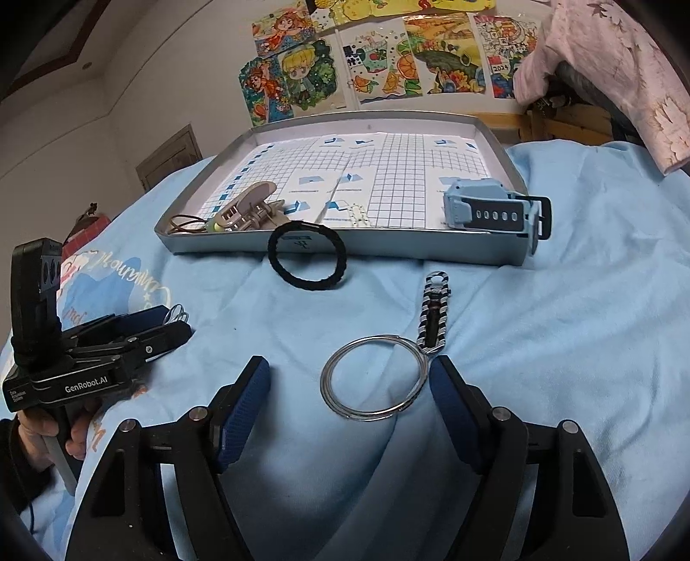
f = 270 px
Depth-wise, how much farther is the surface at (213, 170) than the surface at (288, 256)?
Approx. 10.0 cm.
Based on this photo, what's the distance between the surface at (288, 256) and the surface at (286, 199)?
Approx. 8.0 cm.
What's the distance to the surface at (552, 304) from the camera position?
Approx. 9.5 cm.
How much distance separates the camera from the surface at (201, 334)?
Approx. 15.8 cm.
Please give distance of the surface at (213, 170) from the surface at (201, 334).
Approx. 25.7 cm.
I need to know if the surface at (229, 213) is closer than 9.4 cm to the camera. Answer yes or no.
No.
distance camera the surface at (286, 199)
Approx. 24.9 cm.
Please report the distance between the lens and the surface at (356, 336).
Approx. 13.3 cm.
